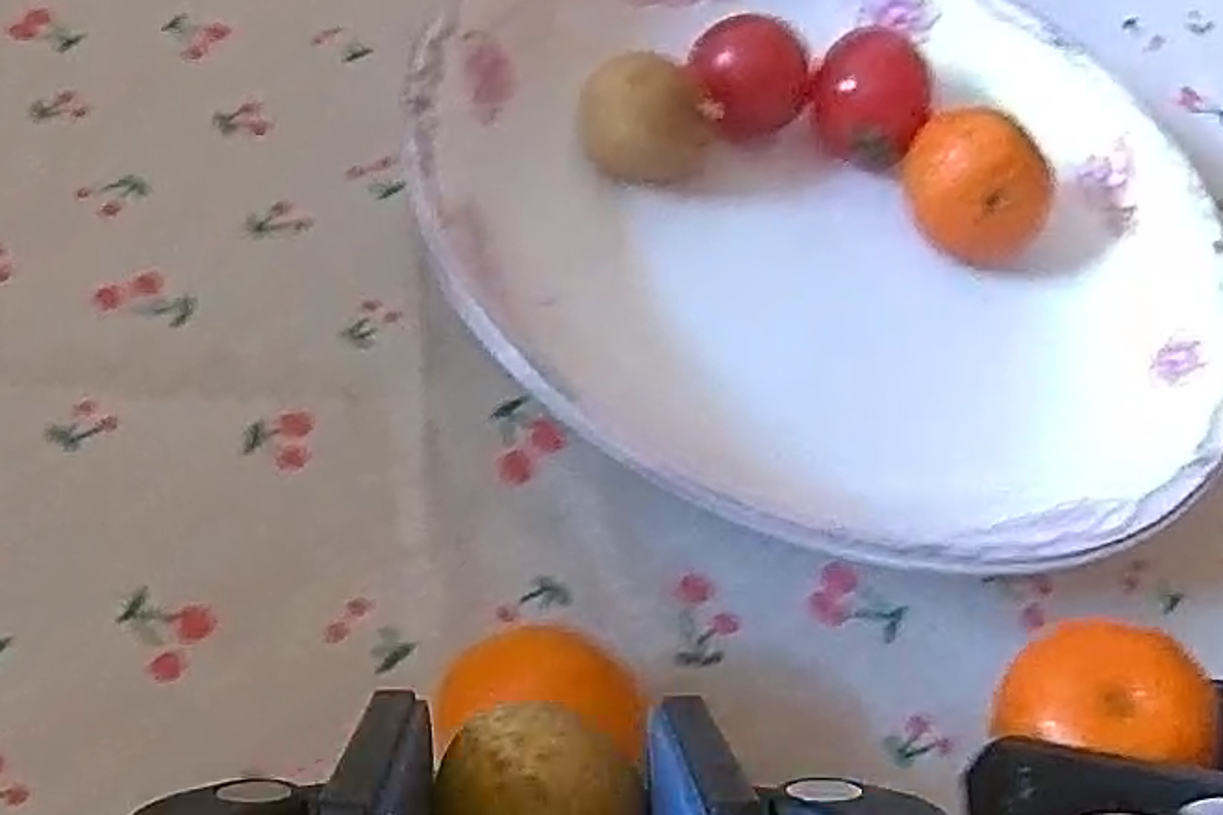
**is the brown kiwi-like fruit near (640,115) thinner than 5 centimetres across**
yes

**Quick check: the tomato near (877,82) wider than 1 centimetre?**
yes

